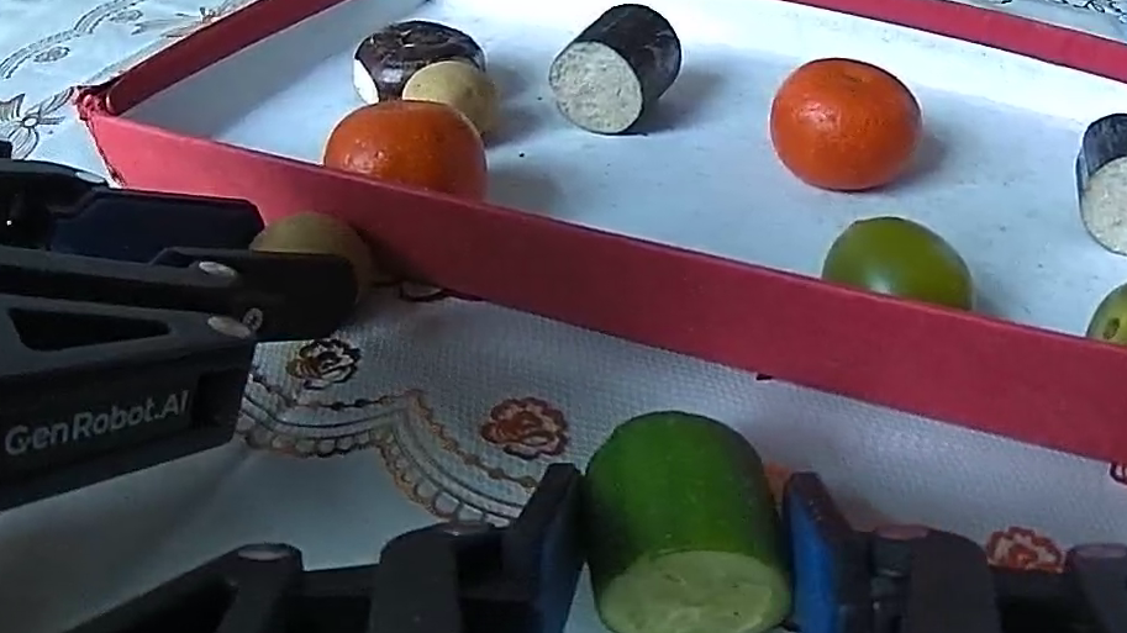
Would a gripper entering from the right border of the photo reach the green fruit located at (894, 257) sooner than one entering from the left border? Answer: Yes
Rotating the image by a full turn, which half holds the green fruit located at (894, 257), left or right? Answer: Right
